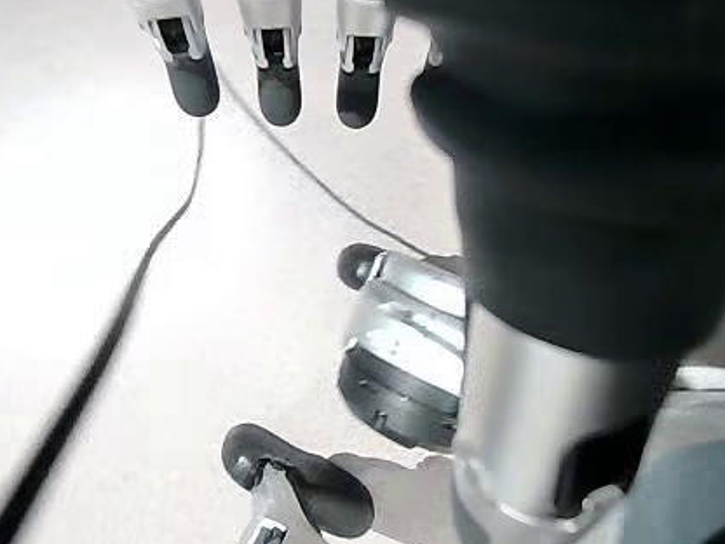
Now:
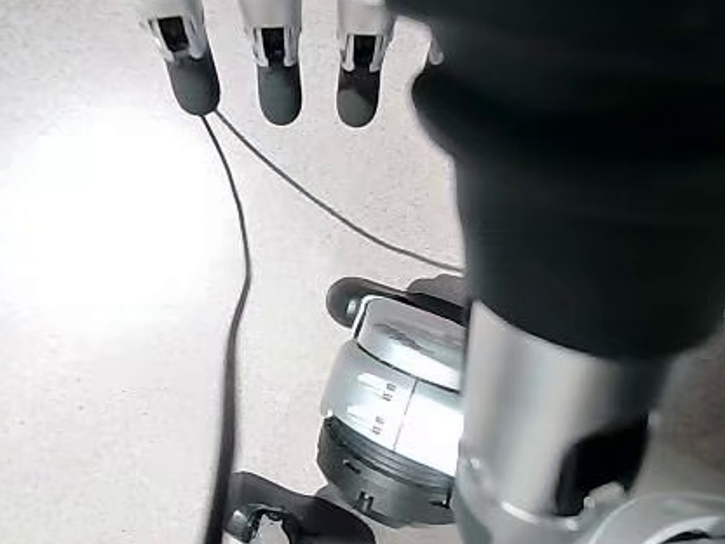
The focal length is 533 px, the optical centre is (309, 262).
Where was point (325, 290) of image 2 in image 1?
[332, 260]
